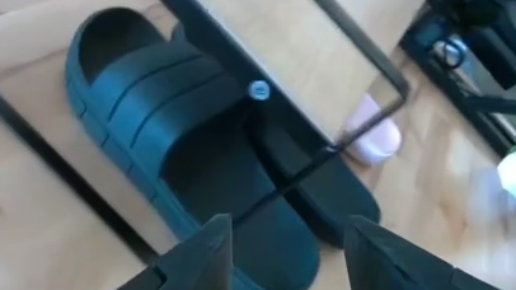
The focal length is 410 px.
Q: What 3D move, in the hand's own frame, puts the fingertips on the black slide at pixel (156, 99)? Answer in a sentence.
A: For the tool tip to get to the black slide at pixel (156, 99), move it 7.0 cm to the left, 0.4 cm up and 15.6 cm forward.
